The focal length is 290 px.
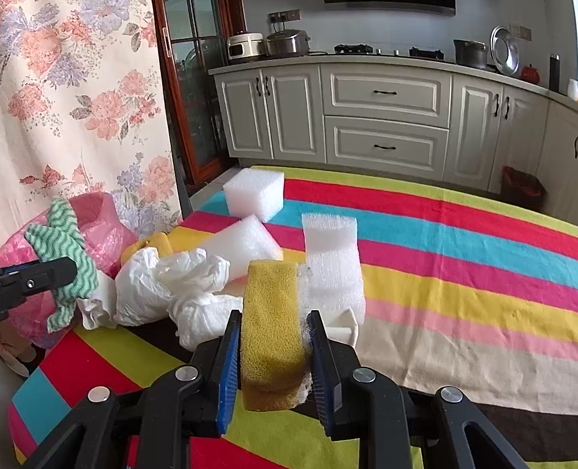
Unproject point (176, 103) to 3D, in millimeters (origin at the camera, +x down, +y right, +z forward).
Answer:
(-900, -745, 1712)

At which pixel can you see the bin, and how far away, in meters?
[103,231], 0.296 meters

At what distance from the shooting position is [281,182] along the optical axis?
1.302 feet

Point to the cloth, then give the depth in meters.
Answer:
(68, 245), 0.162 meters

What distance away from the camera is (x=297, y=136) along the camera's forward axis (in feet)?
5.88

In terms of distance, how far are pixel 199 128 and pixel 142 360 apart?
83.36 inches

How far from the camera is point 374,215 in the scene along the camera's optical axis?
38.0cm

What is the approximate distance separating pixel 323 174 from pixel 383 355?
34.6 centimetres

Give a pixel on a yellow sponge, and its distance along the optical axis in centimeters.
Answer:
[272,310], 11.3 centimeters

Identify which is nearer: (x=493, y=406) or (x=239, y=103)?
(x=493, y=406)

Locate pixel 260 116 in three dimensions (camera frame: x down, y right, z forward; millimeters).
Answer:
(-786, -180, 1806)

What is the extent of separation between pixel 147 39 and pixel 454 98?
1425 mm

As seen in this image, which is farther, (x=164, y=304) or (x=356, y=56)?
(x=356, y=56)

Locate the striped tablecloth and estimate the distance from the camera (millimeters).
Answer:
[483,278], 267 millimeters

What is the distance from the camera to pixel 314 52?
5.859ft

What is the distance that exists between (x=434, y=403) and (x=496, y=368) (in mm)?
194

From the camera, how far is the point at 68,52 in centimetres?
35.9

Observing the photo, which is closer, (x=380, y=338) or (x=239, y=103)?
(x=380, y=338)

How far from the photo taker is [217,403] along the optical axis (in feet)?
0.22

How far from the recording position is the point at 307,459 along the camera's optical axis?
15.4cm

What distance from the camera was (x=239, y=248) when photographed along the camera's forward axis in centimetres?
27.3
